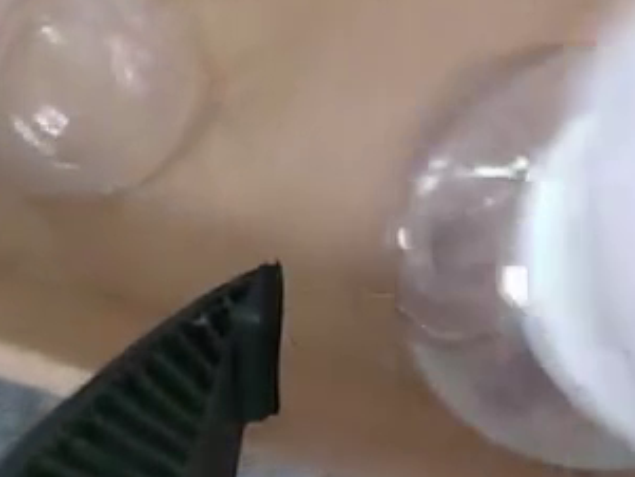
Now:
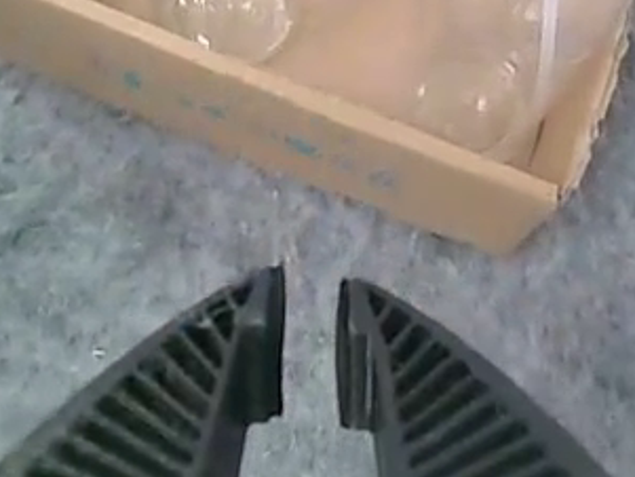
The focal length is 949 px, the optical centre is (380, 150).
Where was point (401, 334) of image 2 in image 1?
on the gripper
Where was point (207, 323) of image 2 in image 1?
on the gripper
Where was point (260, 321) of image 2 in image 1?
on the gripper
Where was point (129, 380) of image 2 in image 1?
on the gripper
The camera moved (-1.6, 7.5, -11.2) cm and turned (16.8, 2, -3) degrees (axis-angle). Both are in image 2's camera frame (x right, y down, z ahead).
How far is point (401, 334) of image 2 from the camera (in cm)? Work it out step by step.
In image 1: it moves with the camera, so can't triangulate
Depth ≈ 12.0 cm
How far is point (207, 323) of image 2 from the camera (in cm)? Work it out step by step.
In image 1: it moves with the camera, so can't triangulate
Depth ≈ 12.1 cm
